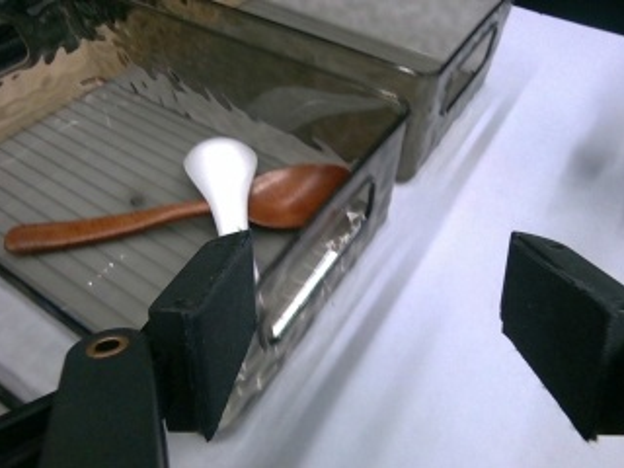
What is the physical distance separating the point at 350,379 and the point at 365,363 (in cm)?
1.0

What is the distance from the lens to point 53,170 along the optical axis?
10.72 inches

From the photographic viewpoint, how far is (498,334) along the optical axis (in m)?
0.202

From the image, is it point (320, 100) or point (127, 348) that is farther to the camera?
point (320, 100)

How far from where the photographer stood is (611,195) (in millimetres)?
256

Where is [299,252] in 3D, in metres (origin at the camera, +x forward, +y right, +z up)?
(0.148, -0.004, -0.006)

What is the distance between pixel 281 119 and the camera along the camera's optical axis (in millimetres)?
249

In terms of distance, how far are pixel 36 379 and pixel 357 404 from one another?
0.461 feet

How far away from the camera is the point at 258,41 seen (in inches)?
9.66

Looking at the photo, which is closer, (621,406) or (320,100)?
(621,406)

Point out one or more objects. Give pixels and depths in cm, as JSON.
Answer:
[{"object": "white spoon", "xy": [225, 176], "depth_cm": 23.8}, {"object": "brown wooden spoon", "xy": [289, 195], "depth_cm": 23.2}]

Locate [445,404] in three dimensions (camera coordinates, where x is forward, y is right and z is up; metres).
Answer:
(0.182, 0.059, -0.075)

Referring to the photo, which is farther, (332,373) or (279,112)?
(279,112)

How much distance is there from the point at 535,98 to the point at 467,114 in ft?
0.203

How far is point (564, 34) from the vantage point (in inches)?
14.83

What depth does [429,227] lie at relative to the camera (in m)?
0.243

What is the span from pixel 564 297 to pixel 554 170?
23.5 cm

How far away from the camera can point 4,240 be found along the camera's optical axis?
22.9 cm
